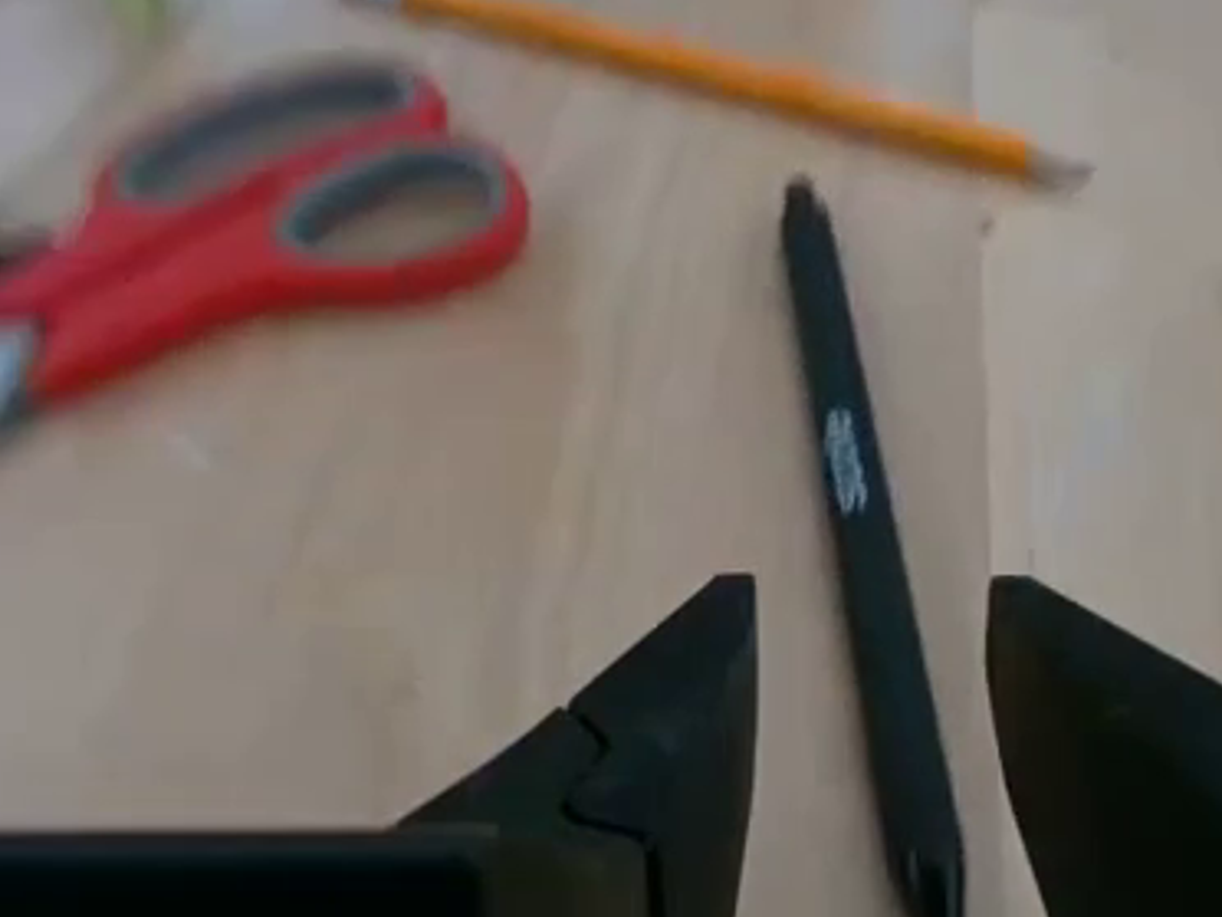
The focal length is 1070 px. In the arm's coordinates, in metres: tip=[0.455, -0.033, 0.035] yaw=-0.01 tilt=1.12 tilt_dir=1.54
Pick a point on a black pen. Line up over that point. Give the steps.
Black pen: pixel (905, 747)
Going straight down, the gripper lands at: (833, 786)
Offset right in the image ≈ 0.009 m
Offset up in the image ≈ 0.002 m
Image right, in the arm's axes = (cos(yaw), sin(yaw)) = (cos(-0.01), sin(-0.01)) = (1.000, -0.010)
Image up, in the arm's axes = (-sin(yaw), cos(yaw)) = (0.010, 1.000)
Move = offset right × image right + offset up × image up = 0.009 × (1.000, -0.010) + 0.002 × (0.010, 1.000) = (0.009, 0.002) m
Goal = tip + move = (0.455, -0.033) + (0.009, 0.002) = (0.464, -0.031) m
Distance to move = √(0.009² + 0.002²) = 0.009 m
Lined up already (within 0.02 m)? 0.009 < 0.02, so yes
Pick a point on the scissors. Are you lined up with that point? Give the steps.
Scissors: pixel (195, 244)
Going straight down, the gripper lands at: (833, 786)
Offset right in the image ≈ -0.109 m
Offset up in the image ≈ 0.088 m
Image right, in the arm's axes = (cos(yaw), sin(yaw)) = (cos(-0.01), sin(-0.01)) = (1.000, -0.010)
Image up, in the arm's axes = (-sin(yaw), cos(yaw)) = (0.010, 1.000)
Move = offset right × image right + offset up × image up = -0.109 × (1.000, -0.010) + 0.088 × (0.010, 1.000) = (-0.108, 0.089) m
Goal = tip + move = (0.455, -0.033) + (-0.108, 0.089) = (0.347, 0.056) m
Distance to move = √((-0.108)² + 0.089²) = 0.140 m
Lined up (within 0.02 m)? 0.140 ≥ 0.02, so no
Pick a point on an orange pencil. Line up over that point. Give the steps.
Orange pencil: pixel (773, 87)
Going straight down, the gripper lands at: (833, 786)
Offset right in the image ≈ -0.009 m
Offset up in the image ≈ 0.158 m
Image right, in the arm's axes = (cos(yaw), sin(yaw)) = (cos(-0.01), sin(-0.01)) = (1.000, -0.010)
Image up, in the arm's axes = (-sin(yaw), cos(yaw)) = (0.010, 1.000)
Move = offset right × image right + offset up × image up = -0.009 × (1.000, -0.010) + 0.158 × (0.010, 1.000) = (-0.007, 0.158) m
Goal = tip + move = (0.455, -0.033) + (-0.007, 0.158) = (0.448, 0.125) m
Distance to move = √((-0.007)² + 0.158²) = 0.158 m
Lined up already (within 0.02 m)? 0.158 ≥ 0.02, so no
